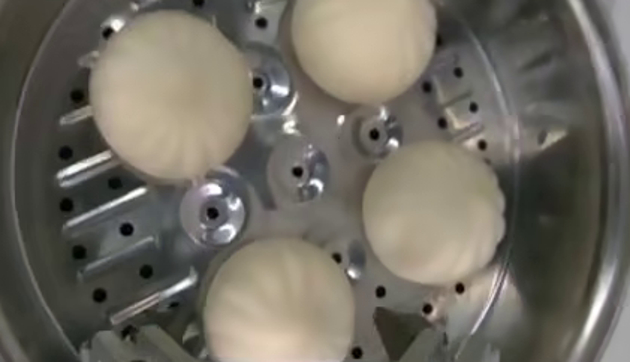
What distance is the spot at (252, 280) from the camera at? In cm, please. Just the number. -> 21.9
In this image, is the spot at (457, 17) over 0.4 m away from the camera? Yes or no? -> no
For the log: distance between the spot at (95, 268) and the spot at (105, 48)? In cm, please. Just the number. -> 10.5
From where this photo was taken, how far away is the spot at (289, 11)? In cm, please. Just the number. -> 27.4
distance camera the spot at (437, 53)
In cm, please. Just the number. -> 29.4
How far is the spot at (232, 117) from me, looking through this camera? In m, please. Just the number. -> 0.225
